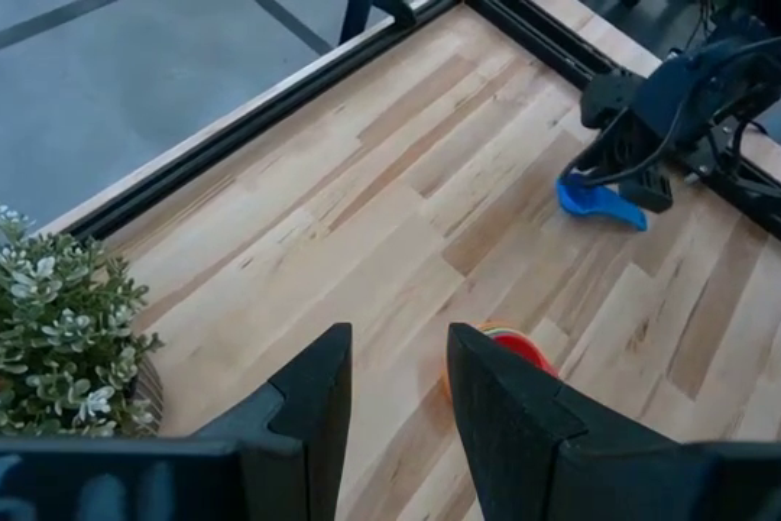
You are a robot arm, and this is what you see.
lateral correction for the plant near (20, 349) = left
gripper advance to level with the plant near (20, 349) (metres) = 0.083
